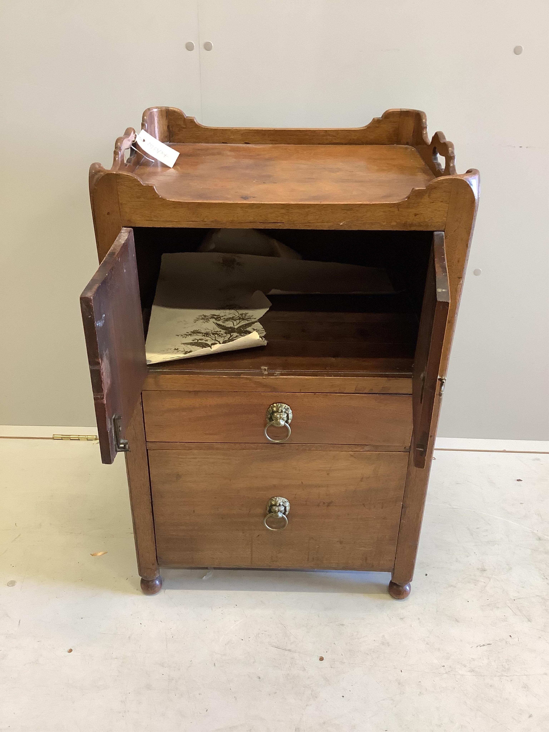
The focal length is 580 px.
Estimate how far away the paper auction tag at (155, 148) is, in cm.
104.5
